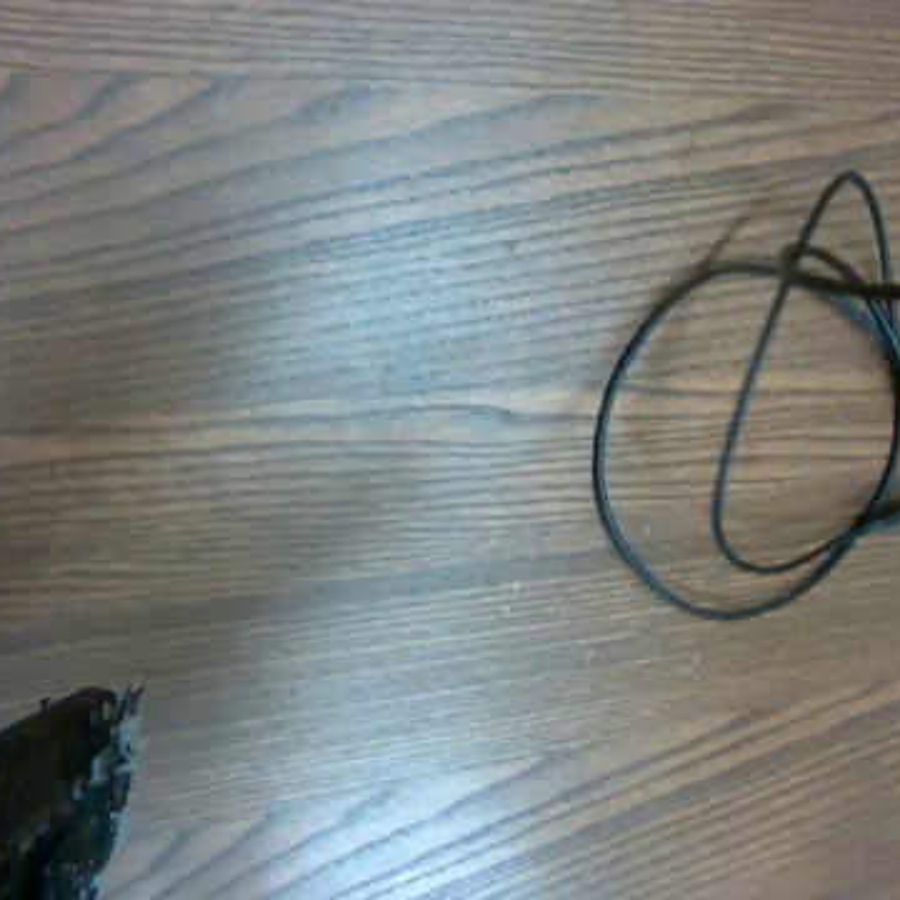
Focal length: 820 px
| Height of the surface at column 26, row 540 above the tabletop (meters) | 0.000 |
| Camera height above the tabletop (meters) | 0.325 |
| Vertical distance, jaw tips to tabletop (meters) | 0.239 |
